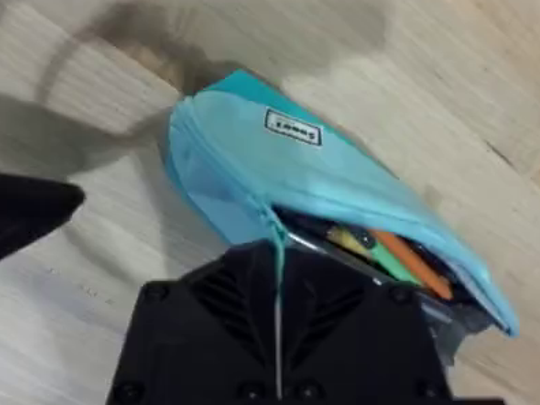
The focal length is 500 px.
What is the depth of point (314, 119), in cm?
29.0
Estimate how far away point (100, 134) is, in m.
0.292
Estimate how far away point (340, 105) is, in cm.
31.0
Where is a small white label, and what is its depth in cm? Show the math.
Position in the image: (282, 124)
Endpoints: (264, 117), (321, 138)
Size in the image = √((321 - 264)² + (138 - 117)²) = 61 px
True size ≈ 3.2 cm
Distance = focal length × true size / size in the image = 500 × 3.2 / 61 = 26.2 cm
